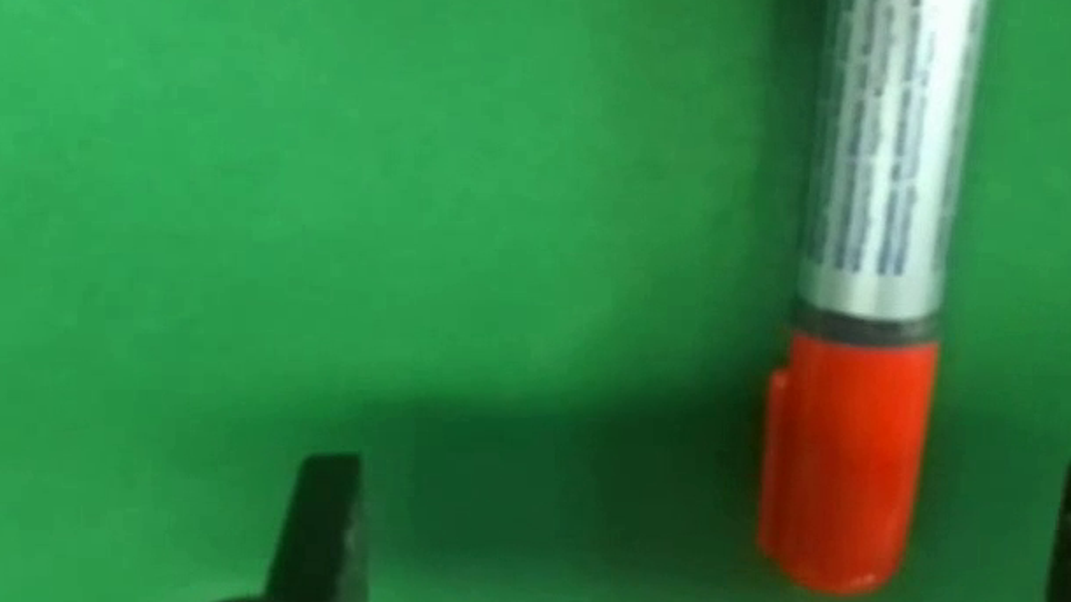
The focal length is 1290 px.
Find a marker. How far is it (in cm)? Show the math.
Pixel: (848, 279)
Endpoints: (820, 138), (961, 159)
Span in pixels = sqrt((961 - 820)^2 + (159 - 138)^2) = 143 px
True span: about 1.6 cm
Depth = focal length * true span / span in pixels = 1290 * 1.6 / 143 = 14.4 cm
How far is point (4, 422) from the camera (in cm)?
17.2
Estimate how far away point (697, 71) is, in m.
0.154
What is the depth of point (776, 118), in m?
0.156
